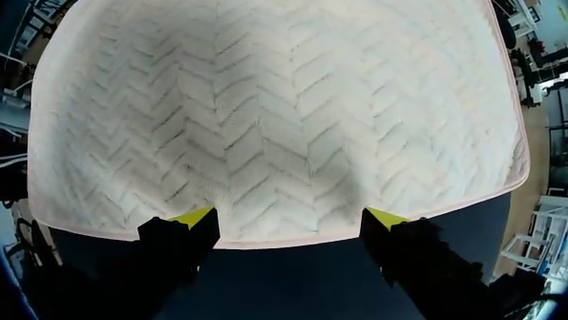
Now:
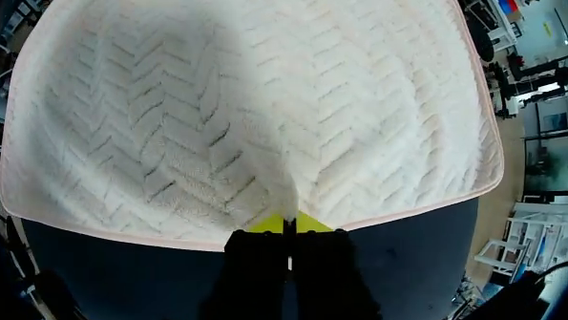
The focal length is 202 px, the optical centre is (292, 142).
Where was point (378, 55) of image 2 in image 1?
[419, 50]
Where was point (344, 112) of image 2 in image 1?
[395, 106]
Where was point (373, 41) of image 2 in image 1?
[413, 36]
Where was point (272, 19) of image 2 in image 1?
[317, 15]
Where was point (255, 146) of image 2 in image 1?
[314, 143]
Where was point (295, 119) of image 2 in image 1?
[351, 115]
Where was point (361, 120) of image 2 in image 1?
[411, 115]
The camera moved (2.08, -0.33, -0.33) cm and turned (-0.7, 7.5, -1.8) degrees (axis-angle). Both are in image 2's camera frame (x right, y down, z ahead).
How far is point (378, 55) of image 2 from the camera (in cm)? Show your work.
Match in image 1: (419, 50)
Lens distortion: too large to triangulate
Depth by eye ≈ 15.8 cm
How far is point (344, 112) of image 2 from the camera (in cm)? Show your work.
Match in image 1: (395, 106)
Lens distortion: too large to triangulate
Depth by eye ≈ 14.5 cm
